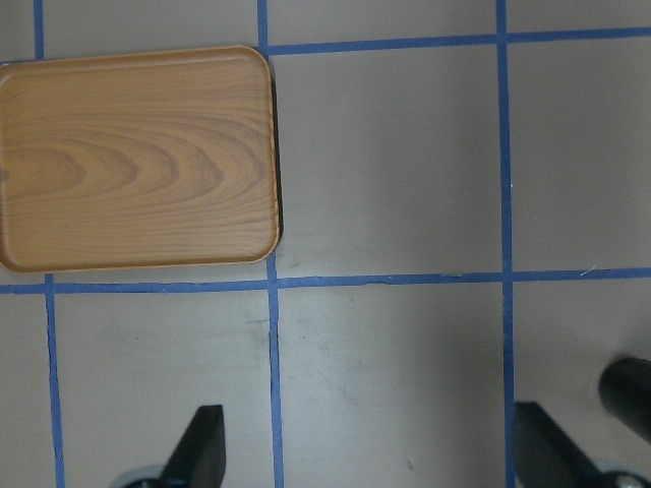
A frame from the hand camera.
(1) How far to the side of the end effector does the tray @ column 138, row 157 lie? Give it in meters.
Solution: Left 0.211 m
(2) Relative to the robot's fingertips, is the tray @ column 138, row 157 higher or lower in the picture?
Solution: Higher
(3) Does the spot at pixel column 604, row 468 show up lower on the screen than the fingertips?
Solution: Yes
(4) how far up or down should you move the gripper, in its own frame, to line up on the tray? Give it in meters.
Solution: Up 0.114 m
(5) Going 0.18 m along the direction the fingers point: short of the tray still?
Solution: Yes
